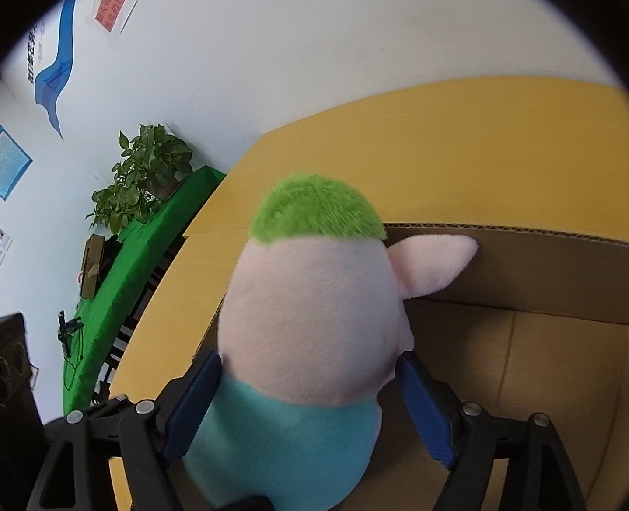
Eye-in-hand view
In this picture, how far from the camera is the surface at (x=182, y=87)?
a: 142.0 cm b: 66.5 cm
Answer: b
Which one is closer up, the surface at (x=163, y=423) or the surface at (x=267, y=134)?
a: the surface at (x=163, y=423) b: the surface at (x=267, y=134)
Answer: a
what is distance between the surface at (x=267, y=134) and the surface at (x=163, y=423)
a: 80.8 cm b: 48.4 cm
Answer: a
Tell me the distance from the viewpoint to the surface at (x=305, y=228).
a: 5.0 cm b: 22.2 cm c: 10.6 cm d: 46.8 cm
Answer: c
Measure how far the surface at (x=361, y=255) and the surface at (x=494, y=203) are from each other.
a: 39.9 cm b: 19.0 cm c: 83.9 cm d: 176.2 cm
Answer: b
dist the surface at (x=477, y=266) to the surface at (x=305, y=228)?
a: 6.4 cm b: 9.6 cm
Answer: b
